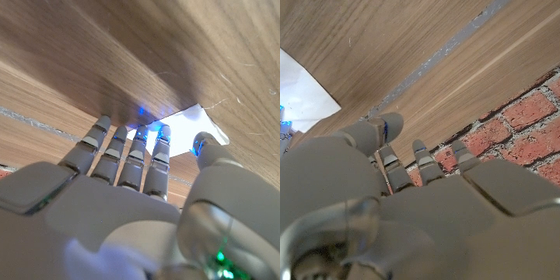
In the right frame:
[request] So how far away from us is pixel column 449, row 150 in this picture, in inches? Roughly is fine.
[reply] 19 in
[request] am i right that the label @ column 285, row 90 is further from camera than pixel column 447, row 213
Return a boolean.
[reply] true
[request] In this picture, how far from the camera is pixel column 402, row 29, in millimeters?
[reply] 195 mm
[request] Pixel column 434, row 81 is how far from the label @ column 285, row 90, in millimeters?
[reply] 212 mm
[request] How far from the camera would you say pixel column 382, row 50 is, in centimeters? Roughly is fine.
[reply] 20 cm
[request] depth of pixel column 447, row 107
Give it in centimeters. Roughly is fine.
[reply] 37 cm
